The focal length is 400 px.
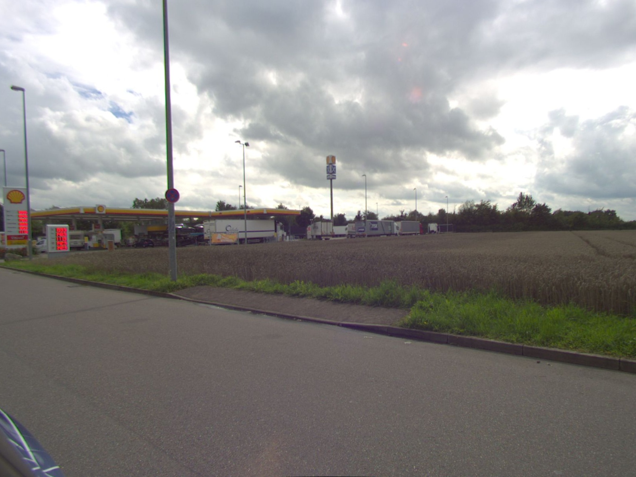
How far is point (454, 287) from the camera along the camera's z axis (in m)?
7.40

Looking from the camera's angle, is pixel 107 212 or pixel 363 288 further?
pixel 107 212

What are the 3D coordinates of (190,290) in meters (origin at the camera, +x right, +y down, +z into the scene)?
(-3.51, 1.38, 11.08)

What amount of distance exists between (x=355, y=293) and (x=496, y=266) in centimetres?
279

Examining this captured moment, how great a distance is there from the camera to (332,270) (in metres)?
9.40

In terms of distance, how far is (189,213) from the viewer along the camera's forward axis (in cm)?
6755

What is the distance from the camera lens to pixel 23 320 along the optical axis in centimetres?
809

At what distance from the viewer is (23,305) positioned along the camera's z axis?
406 inches

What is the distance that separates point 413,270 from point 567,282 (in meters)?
2.85

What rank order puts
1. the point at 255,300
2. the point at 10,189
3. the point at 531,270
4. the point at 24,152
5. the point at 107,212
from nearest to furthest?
the point at 531,270 → the point at 255,300 → the point at 24,152 → the point at 10,189 → the point at 107,212

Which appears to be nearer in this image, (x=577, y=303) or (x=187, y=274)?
(x=577, y=303)

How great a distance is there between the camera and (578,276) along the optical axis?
6.52 meters

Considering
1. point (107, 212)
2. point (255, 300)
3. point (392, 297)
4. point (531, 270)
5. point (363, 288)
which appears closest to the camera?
point (531, 270)

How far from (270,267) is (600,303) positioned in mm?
9600

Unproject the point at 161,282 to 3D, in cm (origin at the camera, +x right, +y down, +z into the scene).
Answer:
(-455, 124, 1173)

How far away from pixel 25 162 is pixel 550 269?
1336 inches

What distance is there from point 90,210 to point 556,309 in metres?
59.0

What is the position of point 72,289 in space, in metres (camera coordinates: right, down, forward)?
(-8.28, 1.69, 13.79)

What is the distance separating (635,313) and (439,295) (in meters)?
2.80

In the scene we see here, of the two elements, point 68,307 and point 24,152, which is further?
point 24,152

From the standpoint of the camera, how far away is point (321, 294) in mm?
8535

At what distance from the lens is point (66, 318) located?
8.26 meters

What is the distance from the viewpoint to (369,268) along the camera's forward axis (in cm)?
879
